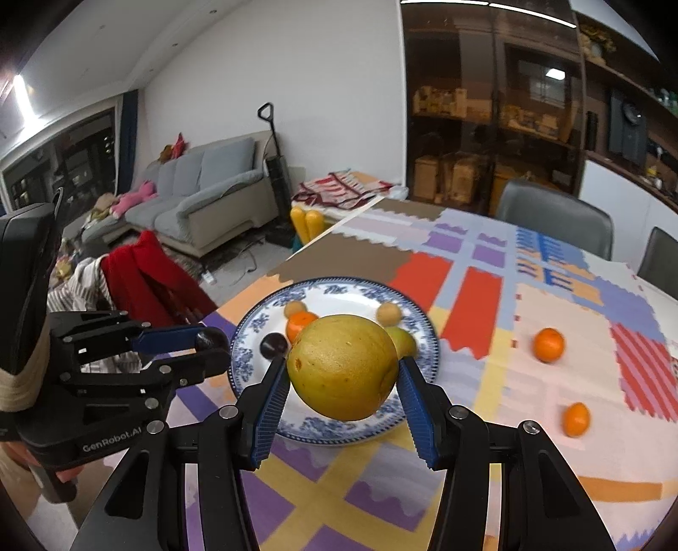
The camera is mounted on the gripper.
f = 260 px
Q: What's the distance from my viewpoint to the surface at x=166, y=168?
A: 247.8 centimeters
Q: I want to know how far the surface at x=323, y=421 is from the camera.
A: 19.4 centimeters
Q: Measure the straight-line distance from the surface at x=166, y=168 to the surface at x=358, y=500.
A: 367.1 centimeters
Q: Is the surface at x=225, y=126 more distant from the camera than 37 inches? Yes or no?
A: yes
